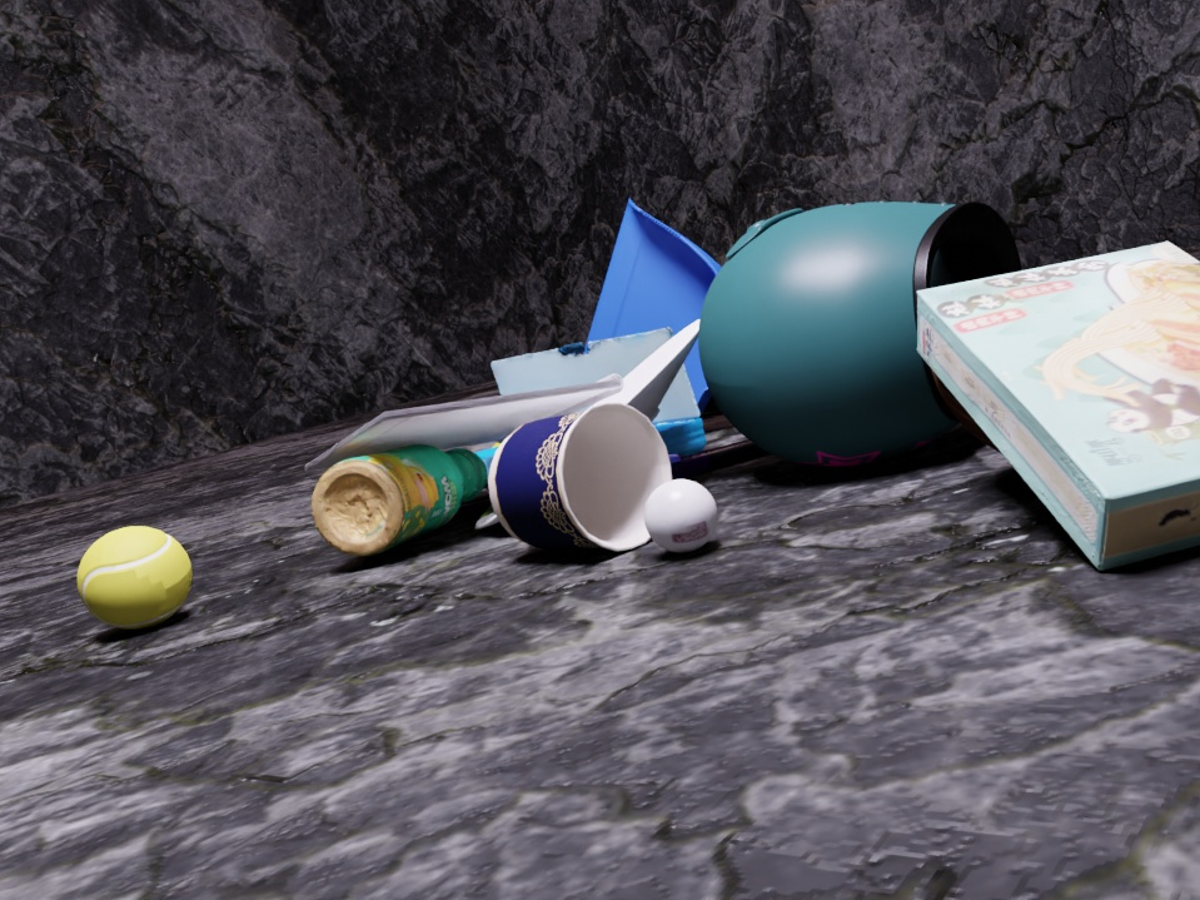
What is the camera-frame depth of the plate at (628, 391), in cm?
86.0
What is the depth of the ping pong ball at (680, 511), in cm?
62.7
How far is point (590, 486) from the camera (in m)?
0.659
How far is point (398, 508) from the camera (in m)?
0.838
